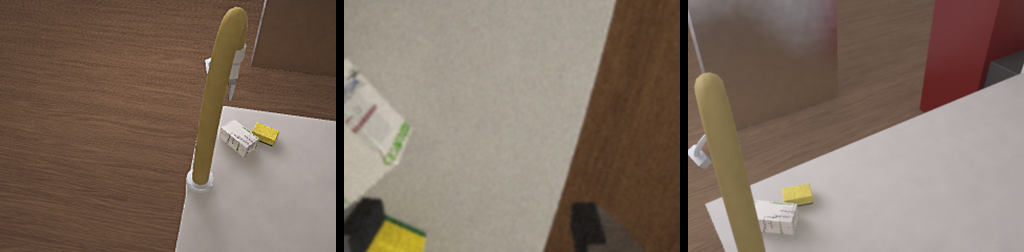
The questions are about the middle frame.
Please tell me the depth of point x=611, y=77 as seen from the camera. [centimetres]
89.6 centimetres.
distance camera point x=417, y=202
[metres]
0.276 metres.
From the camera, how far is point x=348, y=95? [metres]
0.201 metres.
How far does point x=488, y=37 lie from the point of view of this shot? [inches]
9.3 inches.
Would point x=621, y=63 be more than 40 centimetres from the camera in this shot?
Yes.
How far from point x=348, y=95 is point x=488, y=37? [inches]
3.8 inches.
